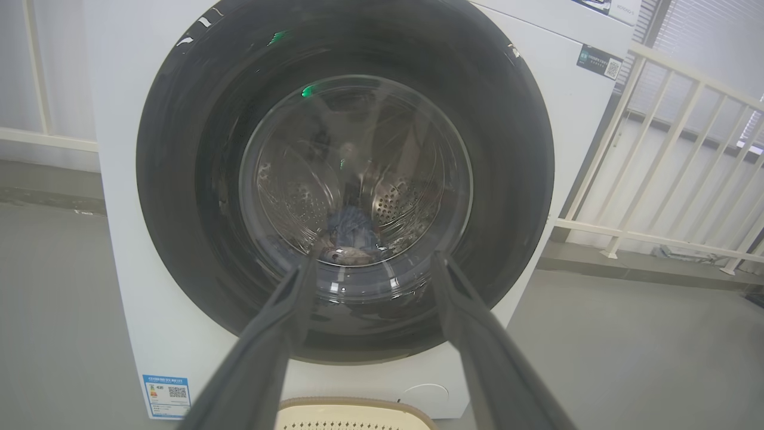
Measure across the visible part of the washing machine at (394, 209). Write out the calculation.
Actual size: about 59.0 cm
Edge pixels: (107, 209), (560, 209)
Apparent size = 560 - 107 = 453 px
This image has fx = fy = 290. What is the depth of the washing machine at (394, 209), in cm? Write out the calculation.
Depth = focal length * actual size / apparent size = 290 * 59.0 / 453 = 37.8 cm
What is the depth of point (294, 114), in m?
0.328
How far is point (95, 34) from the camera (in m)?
0.258
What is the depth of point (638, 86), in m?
1.217
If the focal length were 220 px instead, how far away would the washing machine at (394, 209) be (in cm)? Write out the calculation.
Depth = focal length * actual size / apparent size = 220 * 59.0 / 453 = 28.7 cm
